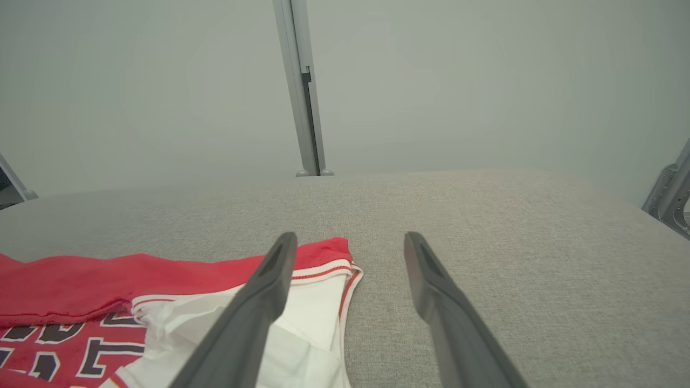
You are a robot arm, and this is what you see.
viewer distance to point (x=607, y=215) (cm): 29
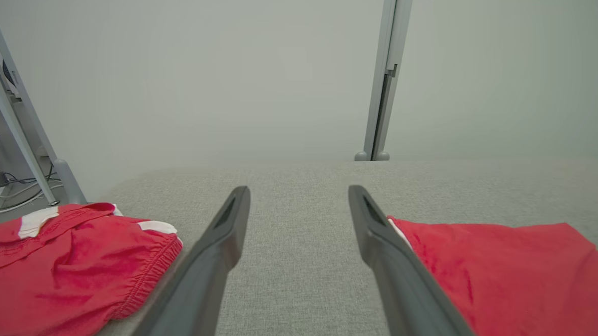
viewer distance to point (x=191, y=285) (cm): 6
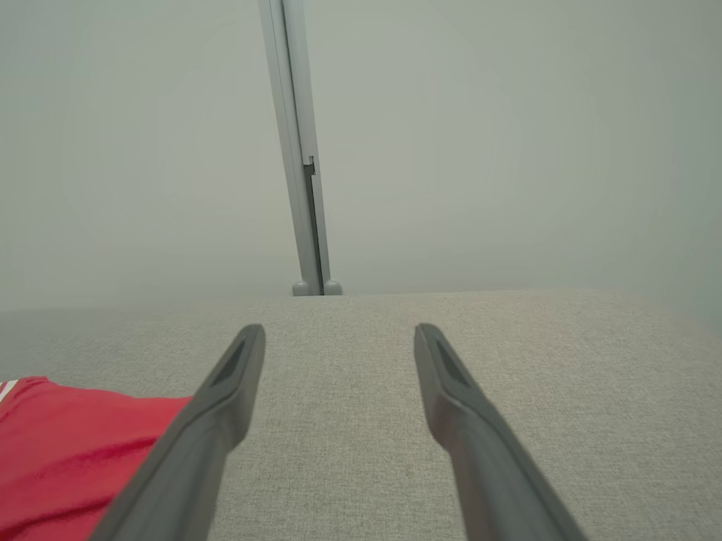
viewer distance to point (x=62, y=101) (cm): 69
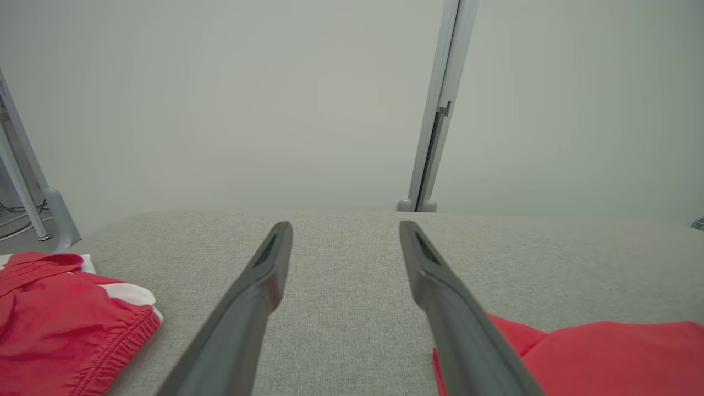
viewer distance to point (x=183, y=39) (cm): 55
